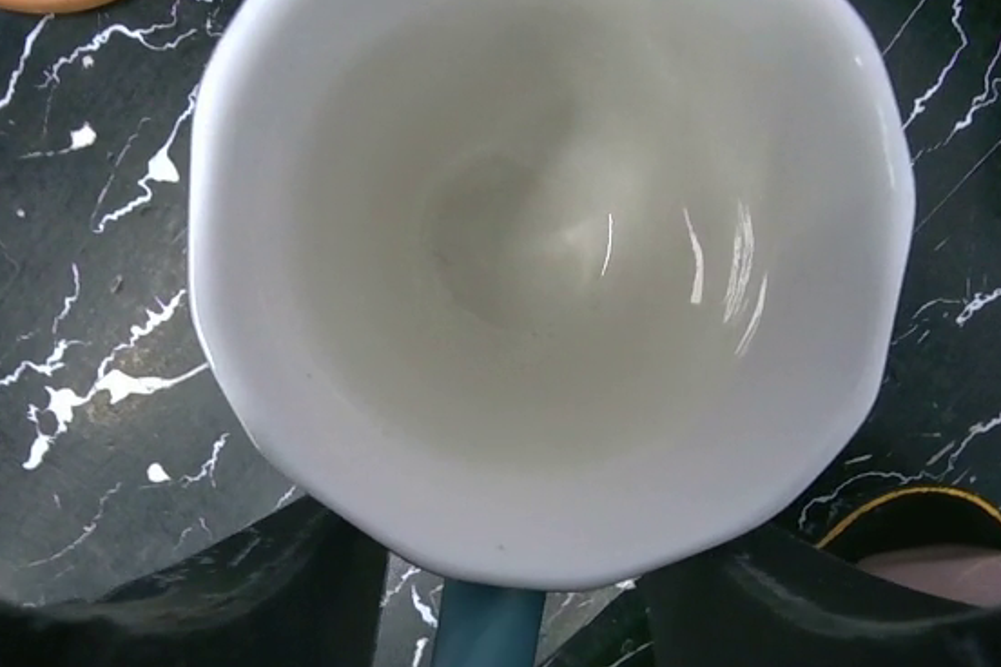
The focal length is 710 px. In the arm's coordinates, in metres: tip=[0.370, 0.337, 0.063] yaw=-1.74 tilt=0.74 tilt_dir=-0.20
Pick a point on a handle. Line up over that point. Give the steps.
Handle: pixel (490, 626)
Spot straight below the gripper: (515, 468)
Gap right in the image ≈ -0.005 m
Gap up in the image ≈ -0.015 m
Image right, in the arm's axes = (cos(yaw), sin(yaw)) = (cos(-1.74), sin(-1.74)) = (-0.168, -0.986)
Image up, in the arm's axes = (-sin(yaw), cos(yaw)) = (0.986, -0.168)
Move = gap right · image right + gap up · image up = -0.005 · (-0.168, -0.986) + (-0.015) · (0.986, -0.168) = (-0.014, 0.007) m
Target = tip + move = (0.370, 0.337) + (-0.014, 0.007) = (0.356, 0.344) m
Distance to move = √((-0.014)² + 0.007²) = 0.016 m
Lined up to begin with (within 0.02 m)? 0.016 < 0.02, so yes
